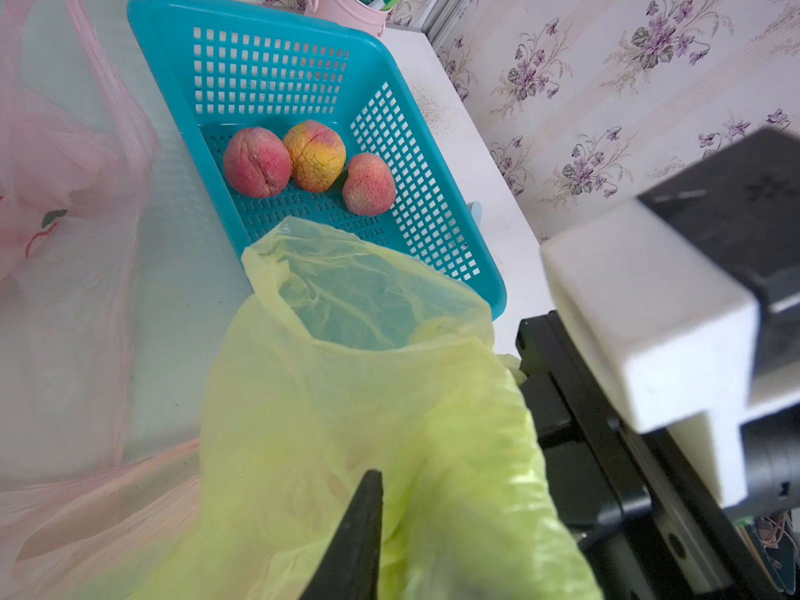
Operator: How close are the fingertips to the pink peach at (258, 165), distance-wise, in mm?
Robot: Around 320 millimeters, I'd say.
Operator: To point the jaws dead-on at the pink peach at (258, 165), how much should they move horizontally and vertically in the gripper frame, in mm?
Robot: You'd move 152 millimeters left and 47 millimeters up.
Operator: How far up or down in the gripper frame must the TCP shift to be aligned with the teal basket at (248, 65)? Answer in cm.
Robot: Move the gripper 12.9 centimeters up.
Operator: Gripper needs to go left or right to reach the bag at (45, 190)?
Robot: The bag at (45, 190)? left.
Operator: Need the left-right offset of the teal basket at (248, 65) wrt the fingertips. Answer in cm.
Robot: Best guess: 17.0 centimeters left.
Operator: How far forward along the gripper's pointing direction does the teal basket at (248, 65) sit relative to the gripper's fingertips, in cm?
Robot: About 33.8 centimeters, forward only.
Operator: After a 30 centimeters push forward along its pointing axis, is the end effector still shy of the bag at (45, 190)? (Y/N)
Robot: N
